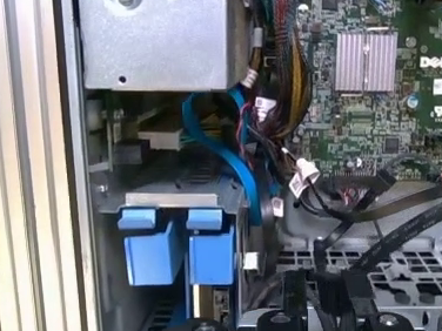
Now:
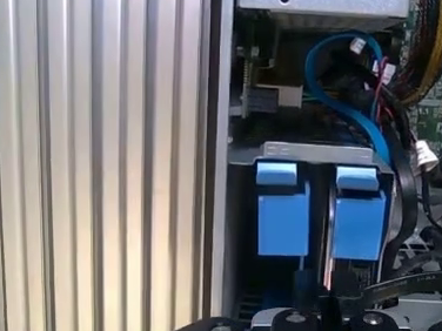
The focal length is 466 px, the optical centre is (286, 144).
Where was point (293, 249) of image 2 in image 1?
[160, 279]
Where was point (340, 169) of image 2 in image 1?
[191, 212]
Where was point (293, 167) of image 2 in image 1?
[152, 212]
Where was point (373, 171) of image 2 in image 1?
[219, 212]
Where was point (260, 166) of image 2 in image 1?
[124, 212]
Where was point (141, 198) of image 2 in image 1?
[71, 223]
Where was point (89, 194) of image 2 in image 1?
[23, 221]
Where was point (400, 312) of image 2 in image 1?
hidden
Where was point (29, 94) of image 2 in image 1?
out of view
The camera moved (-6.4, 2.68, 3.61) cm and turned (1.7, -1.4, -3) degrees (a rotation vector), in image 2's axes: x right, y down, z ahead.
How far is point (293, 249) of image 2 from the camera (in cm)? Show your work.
Match in image 1: (160, 279)
Lens distortion: small
With the camera's turn undone = (160, 279) rotated by (-1.7, 1.4, 3) degrees = (164, 287)
Parallax in x = 164 - 293 = -129 px
Pixels from centre = 164 - 286 = -122 px
Depth = (focal length · move right - pixels from centre · move ahead) / parallax = (466 · (-6.4) - (-122) · 3.61) / (-129) = (-2982.4 - (-440.42)) / (-129) = -2541.98 / (-129) = 19.7 cm
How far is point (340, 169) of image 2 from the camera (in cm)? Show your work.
Match in image 1: (191, 212)
Lens distortion: small
With the camera's turn undone = (191, 212) rotated by (-1.7, 1.4, 3) degrees = (199, 221)
Parallax in x = 199 - 340 = -141 px
Pixels from centre = 199 - 286 = -87 px
Depth = (focal length · move right - pixels from centre · move ahead) / parallax = (466 · (-6.4) - (-87) · 3.61) / (-141) = (-2982.4 - (-314.07)) / (-141) = -2668.33 / (-141) = 18.9 cm
